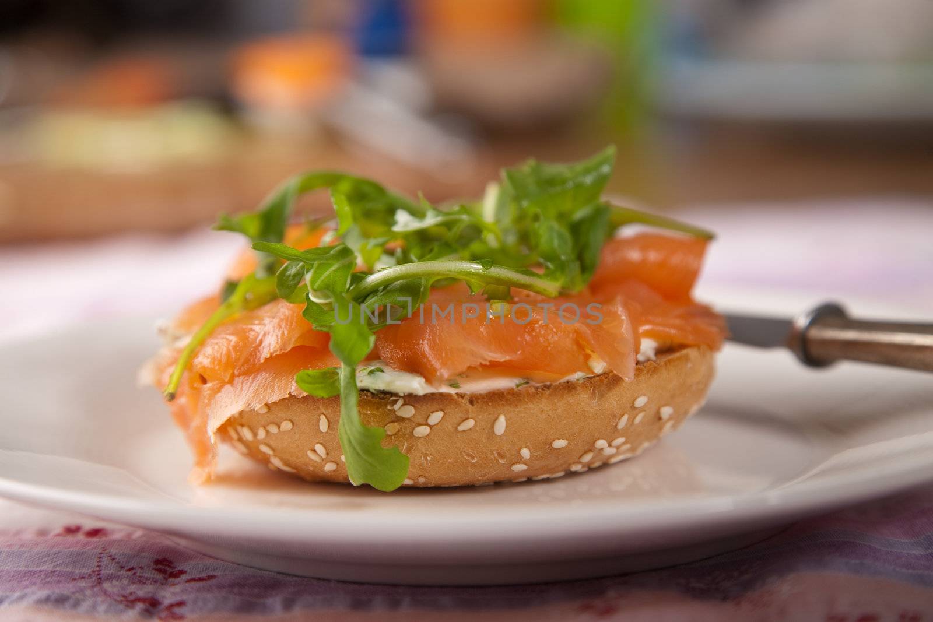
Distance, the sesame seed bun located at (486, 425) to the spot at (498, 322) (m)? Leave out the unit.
0.021
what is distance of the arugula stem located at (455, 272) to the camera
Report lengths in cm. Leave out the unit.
26.9
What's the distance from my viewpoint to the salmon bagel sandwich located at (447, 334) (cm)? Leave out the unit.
27.0
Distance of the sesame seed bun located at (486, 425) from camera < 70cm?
Yep
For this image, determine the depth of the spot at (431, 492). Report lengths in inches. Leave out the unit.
11.2
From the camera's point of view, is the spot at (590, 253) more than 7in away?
Yep
